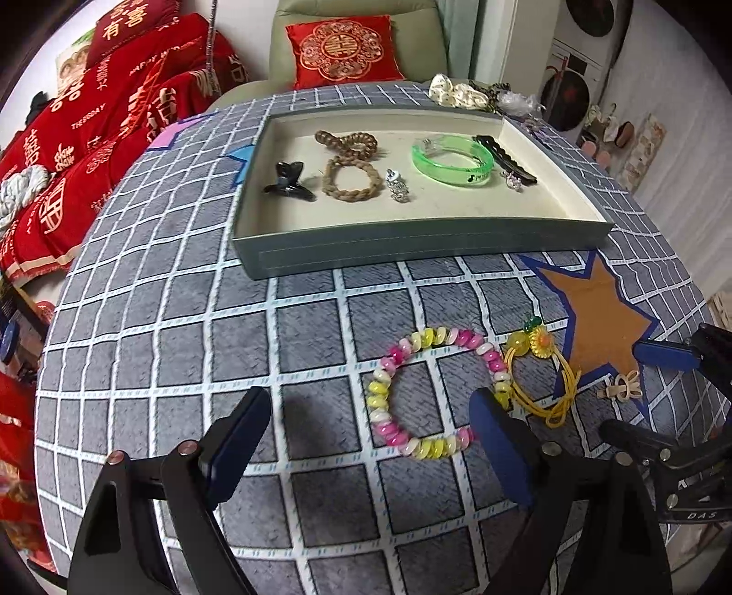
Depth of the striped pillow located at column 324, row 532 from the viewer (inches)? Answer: No striped pillow in view, so I can't say.
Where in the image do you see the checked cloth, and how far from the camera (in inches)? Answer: column 183, row 321, 5.7 in
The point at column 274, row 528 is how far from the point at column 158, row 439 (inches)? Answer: The straight-line distance between the point at column 158, row 439 and the point at column 274, row 528 is 3.1 in.
